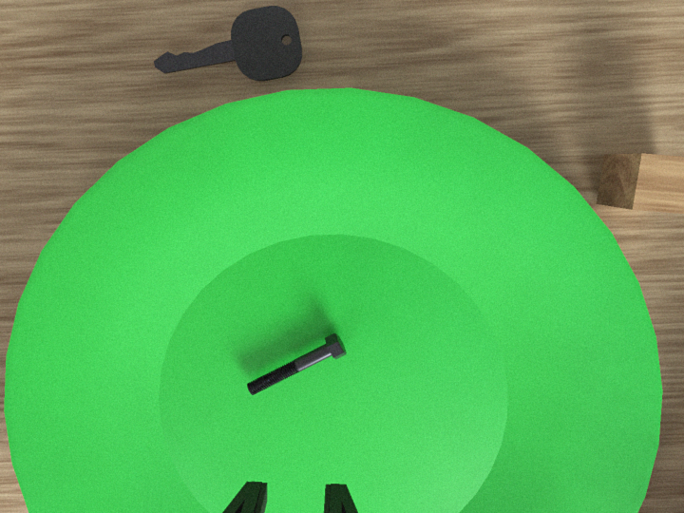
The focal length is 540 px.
Any idea how far the point at (655, 472) is from the key located at (248, 47)? about 25.9 centimetres
Is the block located at (642, 182) or the bolt located at (299, 364) the nearer one? the block
Depth of the key located at (248, 47) from the viewer? about 21.4 centimetres
Is the plate located at (297, 255) less than 40 centimetres out from the lens? yes
Camera distance of the point at (123, 220)? about 21.2 centimetres
